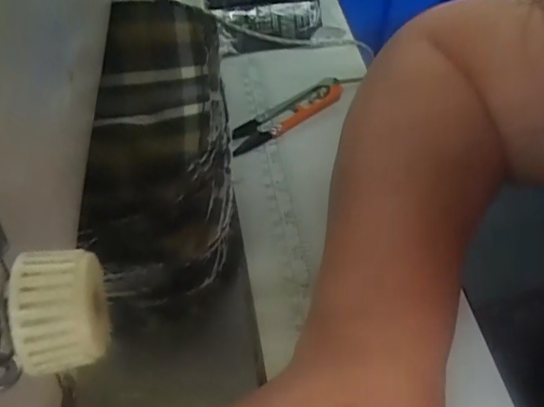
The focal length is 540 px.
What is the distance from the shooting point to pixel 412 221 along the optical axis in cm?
27.7

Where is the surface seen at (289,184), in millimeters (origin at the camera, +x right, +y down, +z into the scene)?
(11, -13, 353)

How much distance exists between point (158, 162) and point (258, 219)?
13.4 cm

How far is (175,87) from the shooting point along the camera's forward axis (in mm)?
250

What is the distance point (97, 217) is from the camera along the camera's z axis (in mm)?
210

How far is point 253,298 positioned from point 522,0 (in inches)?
9.91

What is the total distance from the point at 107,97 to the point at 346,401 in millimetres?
166

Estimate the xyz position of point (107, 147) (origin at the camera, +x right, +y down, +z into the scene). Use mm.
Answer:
(-66, -22, 220)

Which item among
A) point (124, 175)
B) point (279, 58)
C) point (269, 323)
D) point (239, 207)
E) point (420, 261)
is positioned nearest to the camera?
point (124, 175)

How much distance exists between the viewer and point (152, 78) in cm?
25.2

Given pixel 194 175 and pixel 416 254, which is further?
pixel 416 254

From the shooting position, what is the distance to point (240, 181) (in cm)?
34.8

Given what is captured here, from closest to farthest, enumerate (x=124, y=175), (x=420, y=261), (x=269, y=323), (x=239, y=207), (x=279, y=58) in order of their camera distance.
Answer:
(x=124, y=175)
(x=420, y=261)
(x=269, y=323)
(x=239, y=207)
(x=279, y=58)

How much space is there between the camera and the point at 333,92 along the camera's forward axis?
39.9cm

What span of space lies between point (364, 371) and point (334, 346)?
1.6cm

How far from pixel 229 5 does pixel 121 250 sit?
28.1 cm

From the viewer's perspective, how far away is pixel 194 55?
256 millimetres

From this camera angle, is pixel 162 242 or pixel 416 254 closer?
pixel 162 242

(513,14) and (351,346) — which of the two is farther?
(513,14)

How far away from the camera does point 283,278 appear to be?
1.030 ft

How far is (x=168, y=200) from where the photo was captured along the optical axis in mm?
211

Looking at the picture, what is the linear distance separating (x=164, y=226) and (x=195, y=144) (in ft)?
0.12

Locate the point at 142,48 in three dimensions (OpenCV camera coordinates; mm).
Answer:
(-61, -73, 255)
